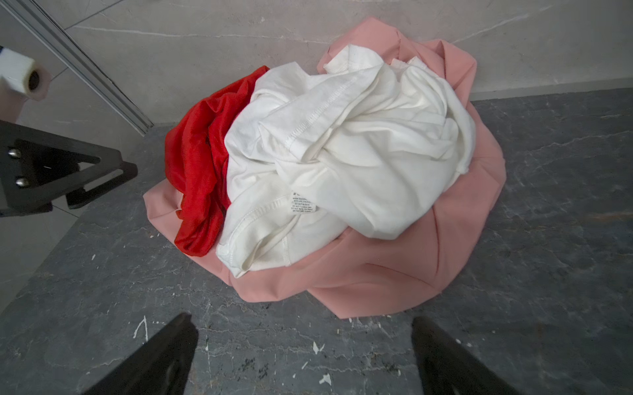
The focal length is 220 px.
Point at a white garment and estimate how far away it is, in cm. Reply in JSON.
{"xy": [359, 137], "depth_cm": 19.5}
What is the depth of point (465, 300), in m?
0.199
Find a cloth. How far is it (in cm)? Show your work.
Pixel: (196, 155)
Opposite edges: (176, 246), (220, 90)
Apparent size = sqrt((220 - 176)^2 + (246 - 90)^2) = 162 px
True size: about 20.4 cm
Distance = focal length * true size / apparent size = 220 * 20.4 / 162 = 27.7 cm
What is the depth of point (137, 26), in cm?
42.2
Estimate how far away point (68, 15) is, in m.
0.453
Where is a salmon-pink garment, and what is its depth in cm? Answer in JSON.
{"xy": [366, 276], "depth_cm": 19.9}
